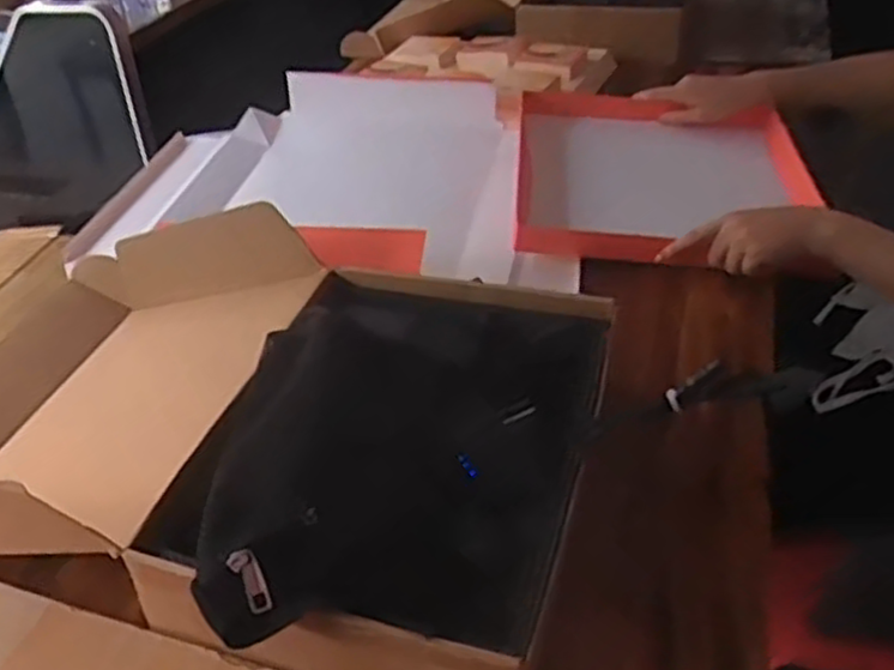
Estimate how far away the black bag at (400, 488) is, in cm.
61.2
